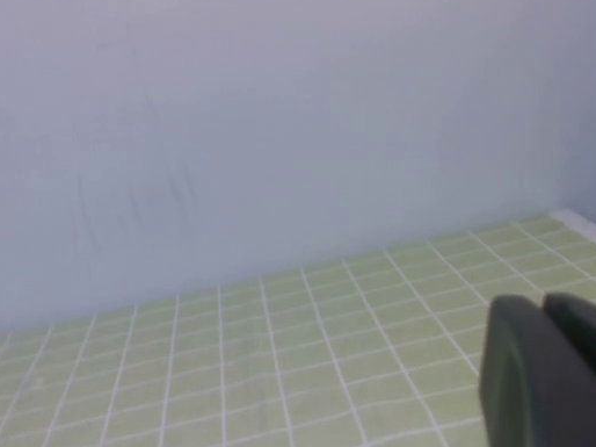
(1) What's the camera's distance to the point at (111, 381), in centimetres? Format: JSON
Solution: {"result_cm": 64.9}
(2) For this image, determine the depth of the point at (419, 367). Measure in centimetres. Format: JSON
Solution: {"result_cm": 56.5}
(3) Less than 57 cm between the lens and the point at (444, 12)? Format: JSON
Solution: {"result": false}
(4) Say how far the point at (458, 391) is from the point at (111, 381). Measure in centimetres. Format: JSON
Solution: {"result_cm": 31.7}
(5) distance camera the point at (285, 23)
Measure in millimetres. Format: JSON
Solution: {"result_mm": 701}
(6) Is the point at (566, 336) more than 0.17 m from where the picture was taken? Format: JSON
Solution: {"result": false}
